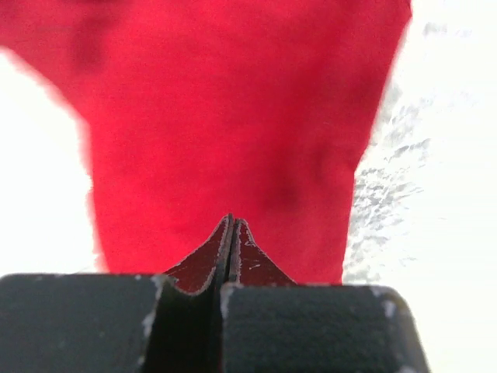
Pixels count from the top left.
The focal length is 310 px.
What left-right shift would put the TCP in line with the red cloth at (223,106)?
0.5 in to the left

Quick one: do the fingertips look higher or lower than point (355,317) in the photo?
higher

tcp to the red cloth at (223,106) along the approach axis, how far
about 3.9 in

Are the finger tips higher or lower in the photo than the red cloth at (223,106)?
lower

